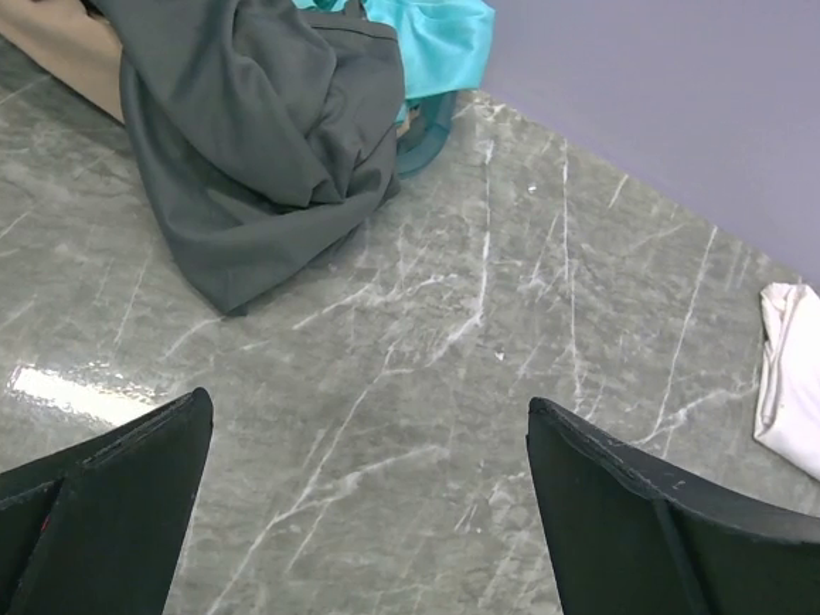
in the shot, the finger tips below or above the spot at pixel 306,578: Above.
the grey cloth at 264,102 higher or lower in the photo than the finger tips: Higher.
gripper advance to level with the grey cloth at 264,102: 25 centimetres.
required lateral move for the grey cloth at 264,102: Left.
